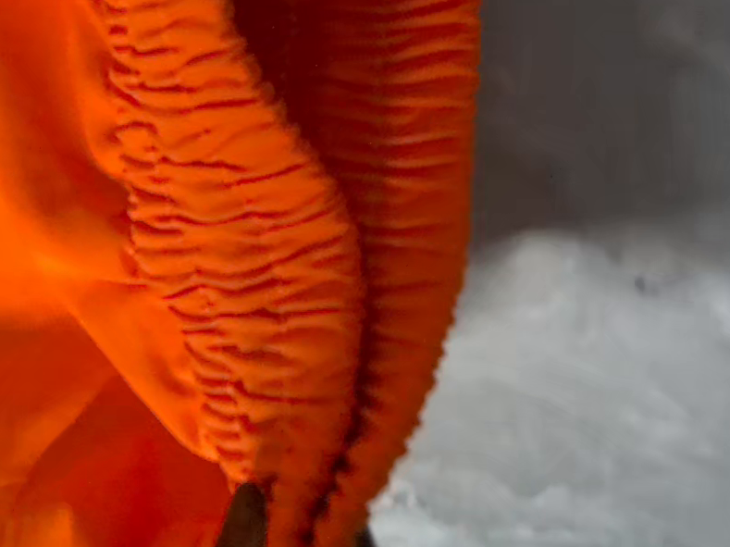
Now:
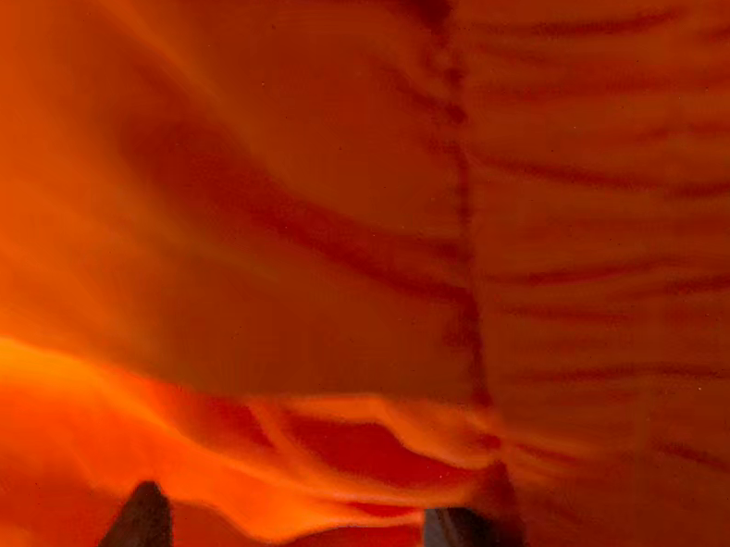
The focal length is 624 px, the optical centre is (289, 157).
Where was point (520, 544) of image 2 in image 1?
moved
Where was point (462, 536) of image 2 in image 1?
on the gripper
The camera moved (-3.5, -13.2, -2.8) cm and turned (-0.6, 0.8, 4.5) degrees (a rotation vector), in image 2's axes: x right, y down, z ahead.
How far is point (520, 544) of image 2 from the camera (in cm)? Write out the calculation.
Same point in image 1: it moved, so can't triangulate
Estimated depth: about 8.2 cm
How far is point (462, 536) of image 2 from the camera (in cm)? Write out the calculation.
Same point in image 1: it moves with the camera, so can't triangulate
Estimated depth: about 8.0 cm
